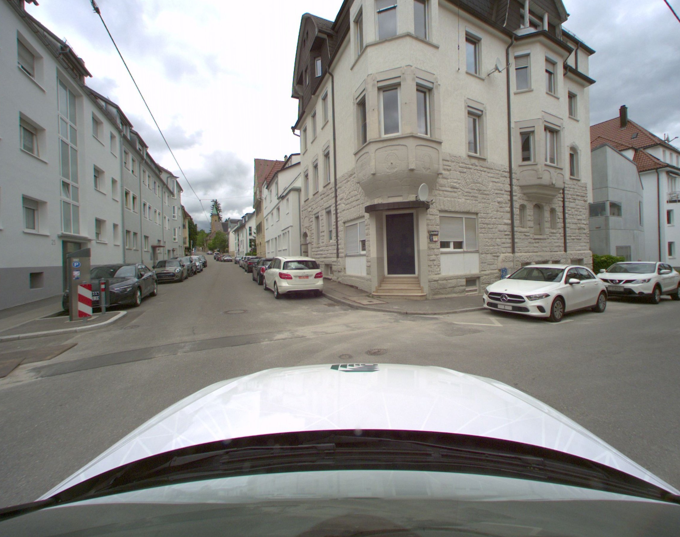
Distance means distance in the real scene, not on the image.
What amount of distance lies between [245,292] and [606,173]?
25.6 m

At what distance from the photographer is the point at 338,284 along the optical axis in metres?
13.5

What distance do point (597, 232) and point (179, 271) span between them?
95.6 feet

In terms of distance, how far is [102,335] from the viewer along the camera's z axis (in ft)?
20.9

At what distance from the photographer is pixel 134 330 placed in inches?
263

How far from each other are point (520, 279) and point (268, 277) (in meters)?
9.14

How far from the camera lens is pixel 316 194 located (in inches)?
694

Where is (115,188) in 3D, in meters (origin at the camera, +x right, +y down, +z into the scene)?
(-14.11, -5.03, 18.59)

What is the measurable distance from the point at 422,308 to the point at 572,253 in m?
12.0

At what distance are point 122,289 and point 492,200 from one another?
45.4ft

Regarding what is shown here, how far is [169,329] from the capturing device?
21.5 ft

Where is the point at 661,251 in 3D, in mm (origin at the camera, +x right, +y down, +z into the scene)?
(31492, -1635, 26954)

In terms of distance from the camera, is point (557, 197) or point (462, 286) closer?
point (462, 286)

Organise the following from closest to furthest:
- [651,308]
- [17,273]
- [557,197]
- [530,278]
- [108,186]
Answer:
[530,278]
[651,308]
[17,273]
[557,197]
[108,186]

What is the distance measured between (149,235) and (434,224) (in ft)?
87.0

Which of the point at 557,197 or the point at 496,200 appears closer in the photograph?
the point at 496,200

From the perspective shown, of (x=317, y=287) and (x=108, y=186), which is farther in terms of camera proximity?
(x=108, y=186)

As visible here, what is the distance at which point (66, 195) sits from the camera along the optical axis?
13580 millimetres

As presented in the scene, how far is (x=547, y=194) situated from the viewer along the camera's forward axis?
1326 cm

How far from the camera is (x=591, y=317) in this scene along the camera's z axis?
757cm

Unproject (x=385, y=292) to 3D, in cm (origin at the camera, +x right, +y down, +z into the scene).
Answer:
(169, 83, 1045)

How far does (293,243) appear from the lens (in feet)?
79.2

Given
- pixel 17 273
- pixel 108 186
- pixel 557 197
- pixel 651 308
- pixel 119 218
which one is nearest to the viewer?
pixel 651 308
